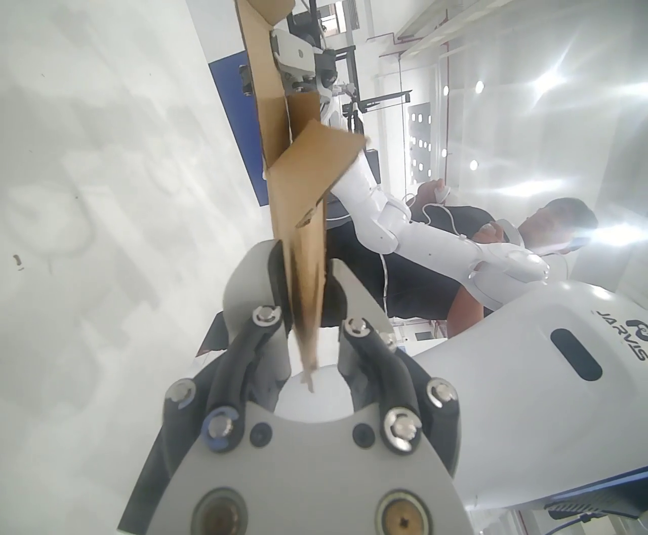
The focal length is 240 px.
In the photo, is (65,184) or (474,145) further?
(474,145)

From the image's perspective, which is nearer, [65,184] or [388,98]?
[65,184]

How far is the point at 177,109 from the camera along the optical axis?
37.3 cm

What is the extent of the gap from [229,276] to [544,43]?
6.004 m

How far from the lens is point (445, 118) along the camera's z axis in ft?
19.533

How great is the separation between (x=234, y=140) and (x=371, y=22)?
734.8cm

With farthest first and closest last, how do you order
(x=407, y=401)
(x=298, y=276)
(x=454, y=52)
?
(x=454, y=52) > (x=298, y=276) > (x=407, y=401)

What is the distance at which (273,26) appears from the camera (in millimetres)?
149

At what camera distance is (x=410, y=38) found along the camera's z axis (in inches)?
222.57

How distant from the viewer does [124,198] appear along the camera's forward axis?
0.842ft

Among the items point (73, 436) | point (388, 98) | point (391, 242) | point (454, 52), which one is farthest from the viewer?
point (454, 52)

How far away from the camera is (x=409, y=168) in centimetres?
653.7

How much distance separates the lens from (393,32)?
5.455 m

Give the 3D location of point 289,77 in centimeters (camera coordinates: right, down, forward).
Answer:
(-1.9, -14.1, 17.5)

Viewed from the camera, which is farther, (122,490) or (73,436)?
(122,490)

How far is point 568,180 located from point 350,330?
5.691 m

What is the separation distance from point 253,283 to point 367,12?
7.836 metres

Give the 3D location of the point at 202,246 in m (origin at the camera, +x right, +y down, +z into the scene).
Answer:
(-0.179, -0.033, 0.385)

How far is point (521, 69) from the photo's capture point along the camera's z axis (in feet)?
12.672

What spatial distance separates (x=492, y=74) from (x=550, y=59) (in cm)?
126.6

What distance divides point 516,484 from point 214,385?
0.372 m

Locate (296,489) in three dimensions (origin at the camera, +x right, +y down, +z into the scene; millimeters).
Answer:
(-4, 47, 49)

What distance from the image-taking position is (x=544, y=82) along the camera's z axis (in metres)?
3.566
